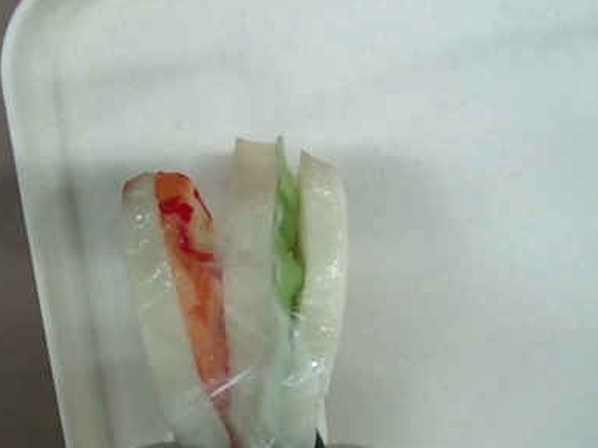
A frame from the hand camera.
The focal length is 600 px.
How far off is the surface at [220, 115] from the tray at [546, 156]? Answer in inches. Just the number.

4.1

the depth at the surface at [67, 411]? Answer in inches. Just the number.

8.0

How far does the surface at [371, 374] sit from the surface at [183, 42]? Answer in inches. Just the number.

4.9

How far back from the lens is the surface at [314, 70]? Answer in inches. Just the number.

7.3

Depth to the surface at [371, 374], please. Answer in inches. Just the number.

8.1

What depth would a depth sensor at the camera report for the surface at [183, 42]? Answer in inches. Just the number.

7.2

